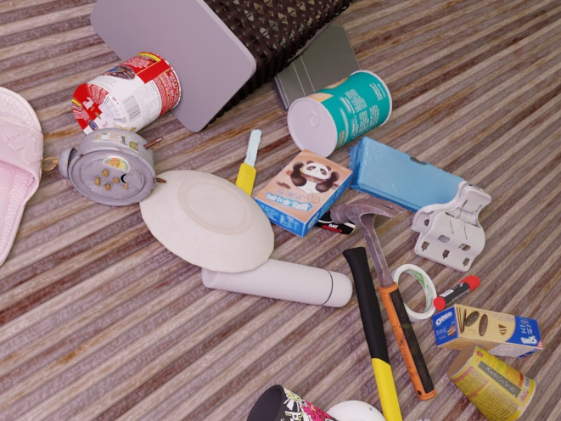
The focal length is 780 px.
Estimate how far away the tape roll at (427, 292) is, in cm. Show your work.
Opposite edges: (405, 263), (429, 318)
True size across the view: about 9.6 cm
Size in pixels = sqrt((429 - 405)^2 + (318 - 263)^2) = 60 px
Distance = focal length * true size / size in pixels = 780 * 9.6 / 60 = 124.8 cm
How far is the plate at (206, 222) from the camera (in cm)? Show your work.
Opposite edges: (156, 176), (272, 252)
True size across the view: about 18.3 cm
Size in pixels = sqrt((272 - 156)^2 + (252 - 176)^2) = 139 px
Distance = focal length * true size / size in pixels = 780 * 18.3 / 139 = 102.7 cm
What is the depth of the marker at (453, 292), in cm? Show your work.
Opposite edges: (434, 307), (479, 277)
True size across the view: about 8.9 cm
Size in pixels = sqrt((479 - 434)^2 + (307 - 277)^2) = 54 px
Distance = focal length * true size / size in pixels = 780 * 8.9 / 54 = 128.6 cm
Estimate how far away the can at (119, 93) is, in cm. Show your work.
Opposite edges: (79, 125), (175, 72)
True size across the view: about 14.4 cm
Size in pixels = sqrt((175 - 79)^2 + (125 - 72)^2) = 110 px
Distance = focal length * true size / size in pixels = 780 * 14.4 / 110 = 102.1 cm
